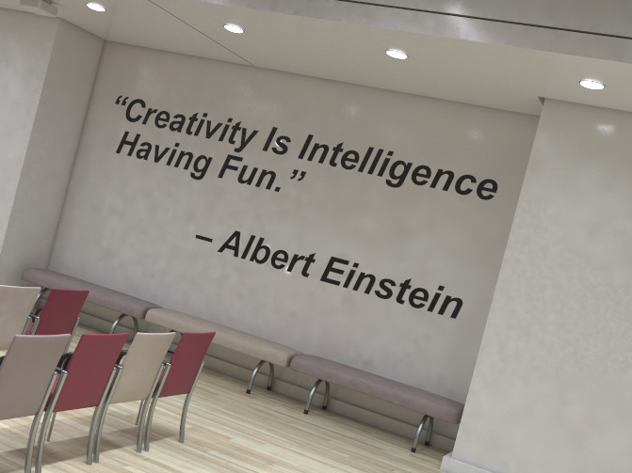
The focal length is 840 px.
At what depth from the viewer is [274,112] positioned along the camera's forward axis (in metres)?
9.60

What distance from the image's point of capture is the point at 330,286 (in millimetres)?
9123

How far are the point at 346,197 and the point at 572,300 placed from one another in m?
2.84

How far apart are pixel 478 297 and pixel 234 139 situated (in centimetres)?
340

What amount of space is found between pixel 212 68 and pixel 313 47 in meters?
2.40

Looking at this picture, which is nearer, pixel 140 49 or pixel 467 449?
pixel 467 449

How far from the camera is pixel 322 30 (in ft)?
23.5

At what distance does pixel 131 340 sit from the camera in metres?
9.99

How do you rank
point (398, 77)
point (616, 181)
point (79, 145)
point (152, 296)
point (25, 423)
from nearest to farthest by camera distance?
point (25, 423) < point (616, 181) < point (398, 77) < point (152, 296) < point (79, 145)

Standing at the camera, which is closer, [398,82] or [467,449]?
[467,449]

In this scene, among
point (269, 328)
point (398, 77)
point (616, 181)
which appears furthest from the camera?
point (269, 328)

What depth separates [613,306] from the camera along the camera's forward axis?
282 inches

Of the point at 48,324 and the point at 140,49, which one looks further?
the point at 140,49

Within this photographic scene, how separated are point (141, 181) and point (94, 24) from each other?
190 centimetres

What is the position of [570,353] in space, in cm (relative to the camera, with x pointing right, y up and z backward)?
(222, -102, -726)

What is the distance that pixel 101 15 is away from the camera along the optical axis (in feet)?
29.7

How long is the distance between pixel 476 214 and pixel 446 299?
0.92 m

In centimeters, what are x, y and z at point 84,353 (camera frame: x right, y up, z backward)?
(-138, -70, -498)

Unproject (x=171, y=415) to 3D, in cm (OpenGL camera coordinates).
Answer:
(-122, -152, -708)

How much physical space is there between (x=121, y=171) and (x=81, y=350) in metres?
5.70

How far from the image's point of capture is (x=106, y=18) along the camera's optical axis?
9122mm

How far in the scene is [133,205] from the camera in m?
10.2

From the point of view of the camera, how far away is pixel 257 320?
9.42 metres
